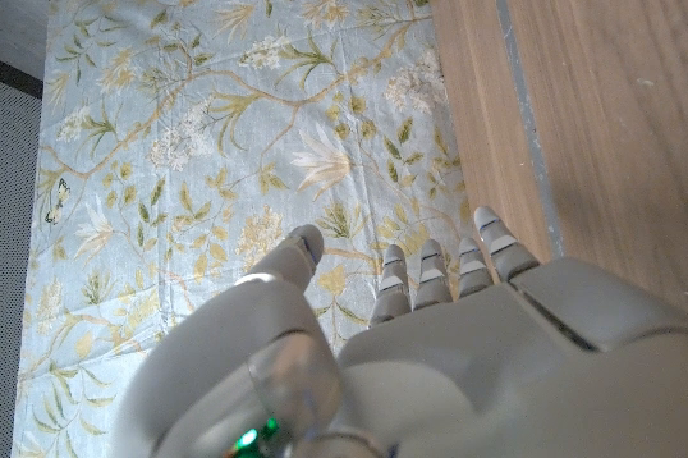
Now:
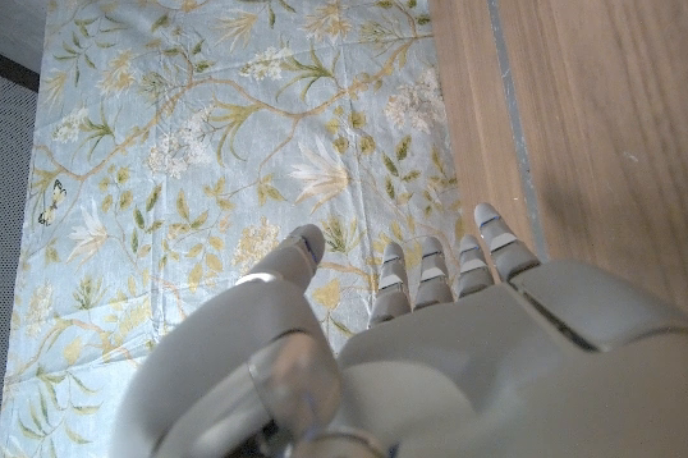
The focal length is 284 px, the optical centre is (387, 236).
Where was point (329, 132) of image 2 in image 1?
[329, 118]
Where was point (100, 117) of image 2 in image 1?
[101, 114]
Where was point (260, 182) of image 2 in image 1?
[262, 171]
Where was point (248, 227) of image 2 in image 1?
[251, 216]
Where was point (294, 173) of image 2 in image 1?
[296, 161]
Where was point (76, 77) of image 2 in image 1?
[77, 76]
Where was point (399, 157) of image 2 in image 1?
[401, 140]
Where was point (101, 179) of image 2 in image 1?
[105, 176]
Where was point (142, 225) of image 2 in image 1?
[147, 219]
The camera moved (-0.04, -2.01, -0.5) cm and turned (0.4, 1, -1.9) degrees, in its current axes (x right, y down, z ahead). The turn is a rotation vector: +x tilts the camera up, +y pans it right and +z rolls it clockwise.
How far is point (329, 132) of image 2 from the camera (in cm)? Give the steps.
In image 1: (329, 118)
Lens distortion: small, but non-square pixels can throw off triangulation
Depth by eye ≈ 49.4 cm
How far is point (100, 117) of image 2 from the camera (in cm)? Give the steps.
In image 1: (101, 114)
Lens distortion: small, but non-square pixels can throw off triangulation
Depth by eye ≈ 55.9 cm
